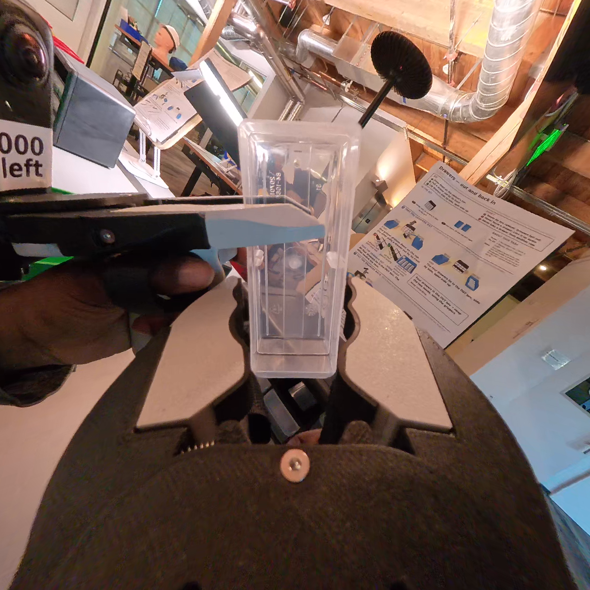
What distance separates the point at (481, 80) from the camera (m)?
2.10

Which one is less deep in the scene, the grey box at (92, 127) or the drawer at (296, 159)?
drawer

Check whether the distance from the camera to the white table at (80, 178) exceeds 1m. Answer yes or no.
No

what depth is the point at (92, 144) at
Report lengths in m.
0.77

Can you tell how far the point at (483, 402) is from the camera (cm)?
7

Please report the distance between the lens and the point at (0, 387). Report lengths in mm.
138

